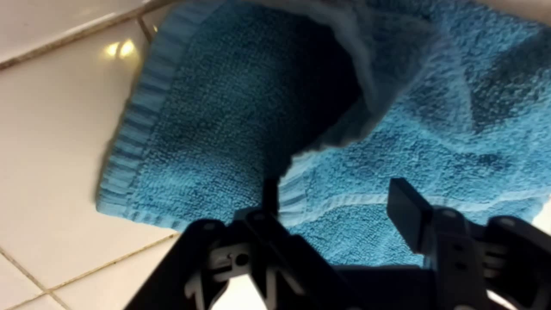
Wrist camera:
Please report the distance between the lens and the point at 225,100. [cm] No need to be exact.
15 centimeters.
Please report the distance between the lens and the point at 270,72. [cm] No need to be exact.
15 centimeters.
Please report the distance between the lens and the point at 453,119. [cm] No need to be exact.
16 centimeters.
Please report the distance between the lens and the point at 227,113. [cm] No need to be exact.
15 centimeters.
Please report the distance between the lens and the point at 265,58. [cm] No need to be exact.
14 centimeters.
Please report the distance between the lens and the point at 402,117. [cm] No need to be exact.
16 centimeters.
